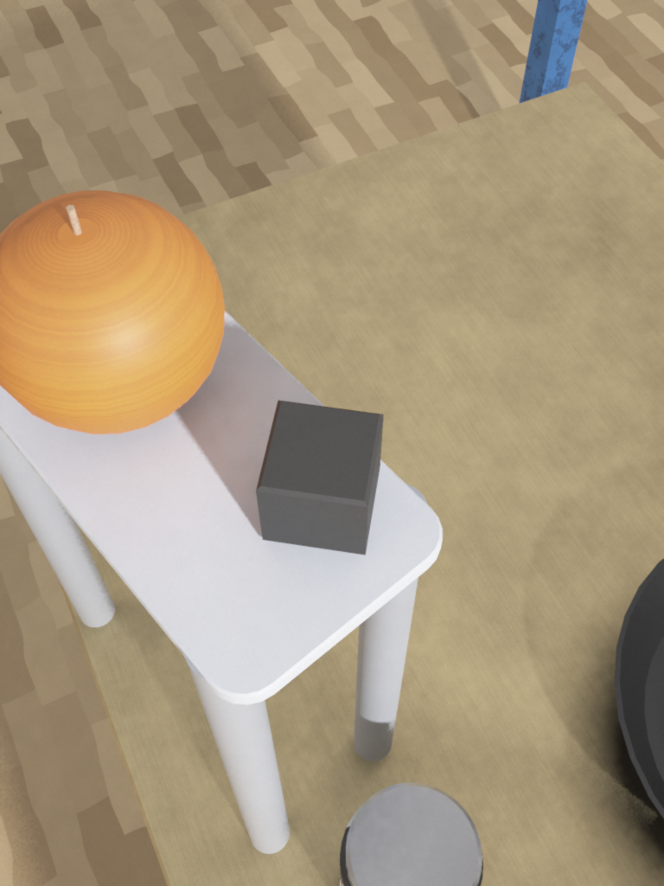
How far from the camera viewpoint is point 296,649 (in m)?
0.311

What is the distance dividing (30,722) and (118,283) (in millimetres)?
1215

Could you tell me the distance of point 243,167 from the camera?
6.541 feet

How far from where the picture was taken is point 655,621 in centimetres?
59.1

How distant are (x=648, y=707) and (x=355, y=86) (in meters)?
1.815

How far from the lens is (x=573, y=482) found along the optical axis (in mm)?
666

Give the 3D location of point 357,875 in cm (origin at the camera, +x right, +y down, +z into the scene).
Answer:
(1.1, 19.3, 43.9)

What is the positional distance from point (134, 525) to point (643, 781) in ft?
1.075

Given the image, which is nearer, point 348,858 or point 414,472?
point 348,858

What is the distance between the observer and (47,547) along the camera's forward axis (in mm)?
520

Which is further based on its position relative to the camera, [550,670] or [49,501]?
[550,670]

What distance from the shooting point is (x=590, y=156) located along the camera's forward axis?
0.845 meters

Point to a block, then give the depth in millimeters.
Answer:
[320, 477], 305 millimeters

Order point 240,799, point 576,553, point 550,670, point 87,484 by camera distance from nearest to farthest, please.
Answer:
point 87,484, point 240,799, point 550,670, point 576,553

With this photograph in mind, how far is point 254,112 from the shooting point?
2088 millimetres

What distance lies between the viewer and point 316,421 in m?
0.317

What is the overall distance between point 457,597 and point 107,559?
13.09 inches

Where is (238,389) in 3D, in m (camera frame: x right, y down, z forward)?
(-0.035, -0.020, 0.367)
